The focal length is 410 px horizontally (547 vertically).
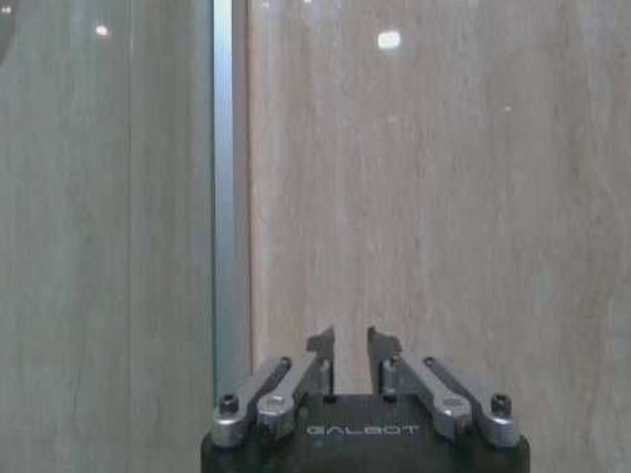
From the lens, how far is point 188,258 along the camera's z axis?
32.7cm

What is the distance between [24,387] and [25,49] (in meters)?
0.29

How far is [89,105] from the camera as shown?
43.3cm

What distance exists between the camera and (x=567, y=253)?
397mm

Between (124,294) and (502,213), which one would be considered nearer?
(124,294)

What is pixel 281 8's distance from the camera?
1.600ft

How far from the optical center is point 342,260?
1.461ft

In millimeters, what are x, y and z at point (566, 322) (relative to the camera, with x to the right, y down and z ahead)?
(251, 65, 393)

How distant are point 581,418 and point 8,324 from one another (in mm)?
631

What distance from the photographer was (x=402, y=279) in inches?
16.91

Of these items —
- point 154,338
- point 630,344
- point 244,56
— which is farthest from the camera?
point 244,56

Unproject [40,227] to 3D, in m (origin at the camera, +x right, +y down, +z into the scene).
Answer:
(-0.311, -0.008, 0.471)

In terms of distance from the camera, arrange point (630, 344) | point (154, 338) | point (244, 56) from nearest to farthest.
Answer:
point (154, 338) < point (630, 344) < point (244, 56)

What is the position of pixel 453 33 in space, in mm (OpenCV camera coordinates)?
(152, -169, 435)

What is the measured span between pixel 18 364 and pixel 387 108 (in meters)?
0.47

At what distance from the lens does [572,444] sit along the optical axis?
384 millimetres

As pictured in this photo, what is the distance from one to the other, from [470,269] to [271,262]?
0.712 feet

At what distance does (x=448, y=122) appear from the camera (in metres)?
0.43

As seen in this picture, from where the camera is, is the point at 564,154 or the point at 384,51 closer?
the point at 564,154

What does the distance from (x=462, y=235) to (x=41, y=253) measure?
1.524 feet

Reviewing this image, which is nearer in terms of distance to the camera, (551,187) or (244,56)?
(551,187)

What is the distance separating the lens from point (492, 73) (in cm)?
42.3

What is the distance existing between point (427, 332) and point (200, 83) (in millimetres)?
285
